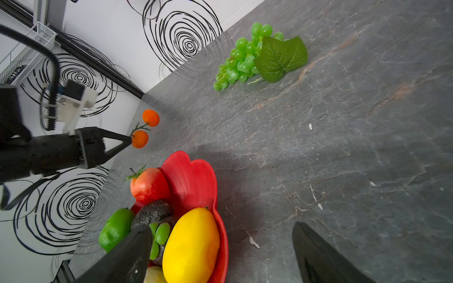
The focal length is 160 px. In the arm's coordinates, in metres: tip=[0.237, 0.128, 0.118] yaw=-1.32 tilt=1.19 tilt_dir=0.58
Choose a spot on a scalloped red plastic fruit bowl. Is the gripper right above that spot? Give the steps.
Scalloped red plastic fruit bowl: pixel (191, 176)
Spot straight below the gripper: (287, 241)
Error right in the picture ≈ -0.135 m
Error up in the picture ≈ 0.098 m
Picture right, in the arm's axes = (cos(yaw), sin(yaw)) = (cos(-1.32), sin(-1.32)) = (0.248, -0.969)
Picture up, in the arm's axes = (-sin(yaw), cos(yaw)) = (0.969, 0.248)
Move = error right * picture right + error up * picture up = -0.135 * (0.248, -0.969) + 0.098 * (0.969, 0.248) = (0.061, 0.155) m
New position = tip + move = (0.237, 0.128) + (0.061, 0.155) = (0.298, 0.283) m
Distance to move = sqrt(0.061^2 + 0.155^2) = 0.167 m
Lined up (within 0.02 m)? 0.167 >= 0.02, so no
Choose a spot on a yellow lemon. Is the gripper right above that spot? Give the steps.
Yellow lemon: pixel (192, 246)
Spot straight below the gripper: (287, 241)
Error right in the picture ≈ -0.085 m
Error up in the picture ≈ -0.002 m
Picture right, in the arm's axes = (cos(yaw), sin(yaw)) = (cos(-1.32), sin(-1.32)) = (0.248, -0.969)
Picture up, in the arm's axes = (-sin(yaw), cos(yaw)) = (0.969, 0.248)
Move = error right * picture right + error up * picture up = -0.085 * (0.248, -0.969) + (-0.002) * (0.969, 0.248) = (-0.023, 0.082) m
New position = tip + move = (0.237, 0.128) + (-0.023, 0.082) = (0.214, 0.210) m
Distance to move = sqrt((-0.023)^2 + 0.082^2) = 0.085 m
Lined up (within 0.02 m)? 0.085 >= 0.02, so no
